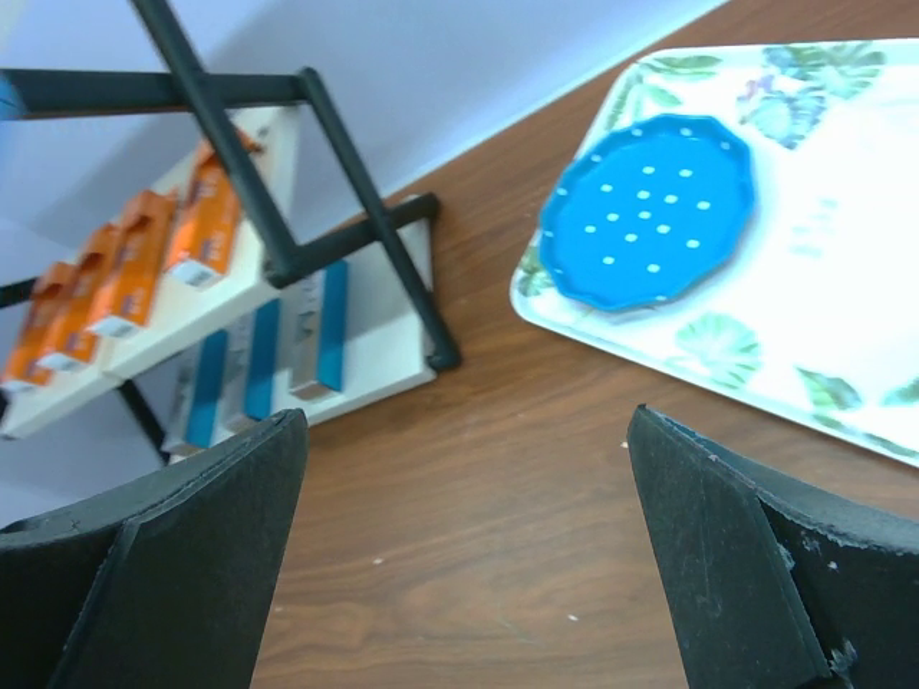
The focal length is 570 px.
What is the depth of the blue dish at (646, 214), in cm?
46.3
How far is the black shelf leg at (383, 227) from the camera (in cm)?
53.7
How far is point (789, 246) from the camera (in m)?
0.43
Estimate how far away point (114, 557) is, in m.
0.07
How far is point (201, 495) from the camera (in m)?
0.09
